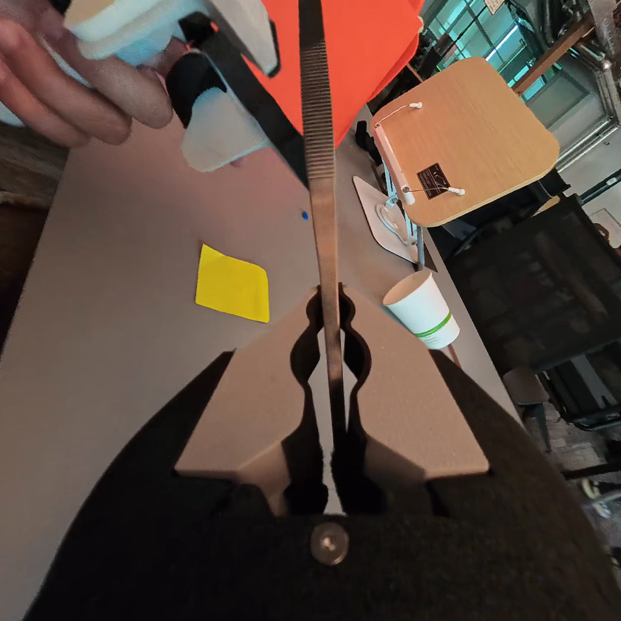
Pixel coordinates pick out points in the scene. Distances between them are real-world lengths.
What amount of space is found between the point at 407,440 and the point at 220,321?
274 millimetres

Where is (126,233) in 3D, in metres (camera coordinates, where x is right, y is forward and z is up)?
(-0.167, 0.313, 0.069)

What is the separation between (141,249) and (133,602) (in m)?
0.313

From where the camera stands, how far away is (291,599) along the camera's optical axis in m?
0.042

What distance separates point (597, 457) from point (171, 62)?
4097mm

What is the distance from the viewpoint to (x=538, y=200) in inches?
49.51

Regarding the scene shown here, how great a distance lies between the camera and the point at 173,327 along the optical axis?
28.7 cm

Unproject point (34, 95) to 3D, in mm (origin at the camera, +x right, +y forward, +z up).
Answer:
(-129, 168, 101)

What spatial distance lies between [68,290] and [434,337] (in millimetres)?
458

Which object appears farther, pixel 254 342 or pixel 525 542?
pixel 254 342

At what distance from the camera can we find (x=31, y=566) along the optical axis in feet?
0.556

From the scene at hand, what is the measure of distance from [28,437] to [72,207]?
193 millimetres

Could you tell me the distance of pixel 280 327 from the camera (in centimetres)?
10.6

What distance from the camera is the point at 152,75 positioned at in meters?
0.182

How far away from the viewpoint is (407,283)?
0.547 m

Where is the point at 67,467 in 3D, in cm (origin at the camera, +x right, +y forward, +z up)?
(-14.3, 19.8, -9.4)

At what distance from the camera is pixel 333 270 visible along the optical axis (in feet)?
0.372

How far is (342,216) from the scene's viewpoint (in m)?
0.607

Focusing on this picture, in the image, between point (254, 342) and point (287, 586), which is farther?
point (254, 342)

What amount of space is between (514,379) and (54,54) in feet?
2.698
